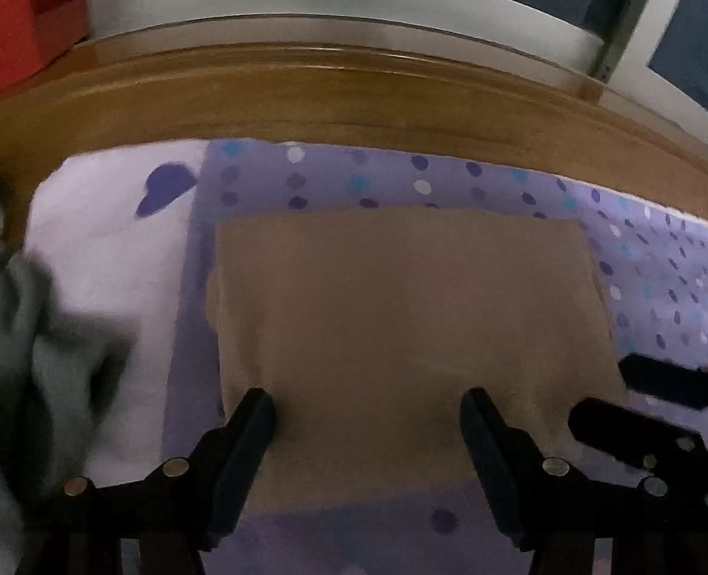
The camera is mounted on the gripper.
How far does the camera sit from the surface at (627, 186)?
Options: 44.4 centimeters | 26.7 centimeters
26.7 centimeters
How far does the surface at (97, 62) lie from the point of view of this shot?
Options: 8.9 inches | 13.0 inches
8.9 inches
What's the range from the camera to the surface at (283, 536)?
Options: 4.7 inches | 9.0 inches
4.7 inches
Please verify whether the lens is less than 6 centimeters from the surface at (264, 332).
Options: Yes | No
No
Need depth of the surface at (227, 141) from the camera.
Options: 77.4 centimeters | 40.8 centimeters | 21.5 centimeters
21.5 centimeters
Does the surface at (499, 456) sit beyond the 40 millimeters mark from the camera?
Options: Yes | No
Yes
